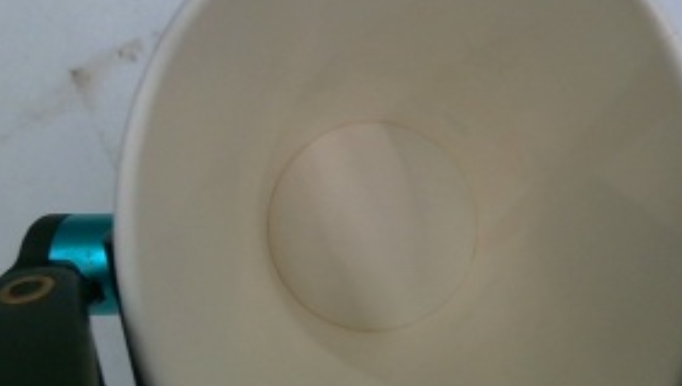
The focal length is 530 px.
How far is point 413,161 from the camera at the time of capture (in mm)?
116

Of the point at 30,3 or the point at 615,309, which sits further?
the point at 30,3

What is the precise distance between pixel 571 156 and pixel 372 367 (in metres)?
0.051

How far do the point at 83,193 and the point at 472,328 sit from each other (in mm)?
117

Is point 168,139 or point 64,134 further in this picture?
point 64,134

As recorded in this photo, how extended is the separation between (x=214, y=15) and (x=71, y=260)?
4.0 cm

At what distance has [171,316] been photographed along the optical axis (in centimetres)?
6.9

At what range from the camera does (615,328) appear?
0.255 ft

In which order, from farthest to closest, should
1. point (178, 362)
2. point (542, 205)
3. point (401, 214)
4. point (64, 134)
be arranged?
point (64, 134)
point (401, 214)
point (542, 205)
point (178, 362)

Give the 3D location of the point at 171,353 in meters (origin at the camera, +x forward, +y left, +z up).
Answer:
(0.066, 0.021, -0.020)

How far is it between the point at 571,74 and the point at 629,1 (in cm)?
1.3

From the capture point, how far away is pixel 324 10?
0.268 ft

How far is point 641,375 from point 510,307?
0.026 m

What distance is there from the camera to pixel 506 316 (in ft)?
0.308

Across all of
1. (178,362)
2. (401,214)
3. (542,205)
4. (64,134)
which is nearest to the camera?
(178,362)

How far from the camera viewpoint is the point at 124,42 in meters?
0.166

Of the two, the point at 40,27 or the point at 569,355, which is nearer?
the point at 569,355

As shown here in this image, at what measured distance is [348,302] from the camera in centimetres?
11.6

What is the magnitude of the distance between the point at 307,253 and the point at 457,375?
42 millimetres

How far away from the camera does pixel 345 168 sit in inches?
4.63

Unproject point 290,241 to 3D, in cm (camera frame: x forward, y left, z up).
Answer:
(11.6, 1.1, -1.1)

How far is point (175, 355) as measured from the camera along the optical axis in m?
0.066

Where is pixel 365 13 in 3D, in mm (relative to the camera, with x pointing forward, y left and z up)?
(84, -4, 28)
